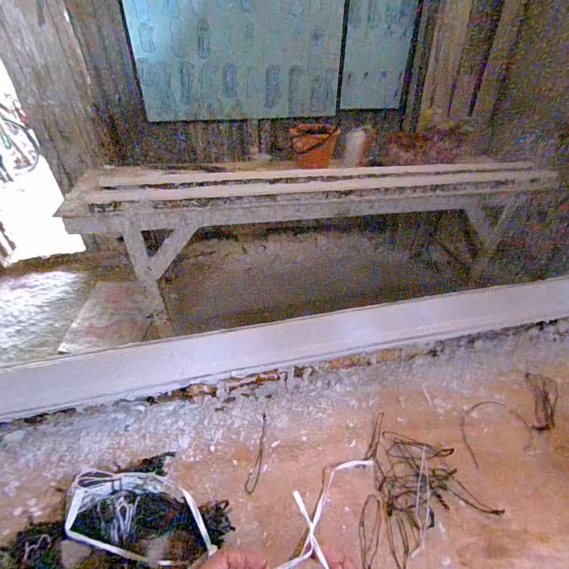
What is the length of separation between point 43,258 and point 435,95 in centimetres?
266.0

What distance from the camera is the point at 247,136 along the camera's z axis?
210.1 centimetres

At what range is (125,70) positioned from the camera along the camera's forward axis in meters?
1.773

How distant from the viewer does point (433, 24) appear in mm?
1799

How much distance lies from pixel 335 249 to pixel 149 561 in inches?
83.13

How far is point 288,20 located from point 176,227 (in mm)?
1355

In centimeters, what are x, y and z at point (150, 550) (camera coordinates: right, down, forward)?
(-18.4, 36.4, 44.5)

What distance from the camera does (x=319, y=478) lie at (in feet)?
1.781

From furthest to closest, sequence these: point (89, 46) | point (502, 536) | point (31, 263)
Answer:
point (31, 263)
point (89, 46)
point (502, 536)

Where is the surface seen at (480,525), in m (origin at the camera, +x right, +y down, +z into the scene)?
(0.299, 0.367, 0.496)

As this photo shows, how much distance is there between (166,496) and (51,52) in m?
1.984

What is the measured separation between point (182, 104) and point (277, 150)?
0.627 m

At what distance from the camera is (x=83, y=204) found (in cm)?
123.6

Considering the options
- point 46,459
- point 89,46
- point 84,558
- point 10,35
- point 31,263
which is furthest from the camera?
point 31,263

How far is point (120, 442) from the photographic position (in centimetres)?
58.1

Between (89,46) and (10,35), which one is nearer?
(10,35)

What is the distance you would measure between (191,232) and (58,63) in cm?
109.0

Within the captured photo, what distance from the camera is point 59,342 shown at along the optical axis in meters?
1.753

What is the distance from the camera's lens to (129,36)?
169.8cm

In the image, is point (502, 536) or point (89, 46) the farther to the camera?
point (89, 46)

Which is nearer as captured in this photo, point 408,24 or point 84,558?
point 84,558

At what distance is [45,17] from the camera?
1.429 m

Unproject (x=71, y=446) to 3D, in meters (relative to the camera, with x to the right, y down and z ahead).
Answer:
(-0.374, 0.284, 0.571)
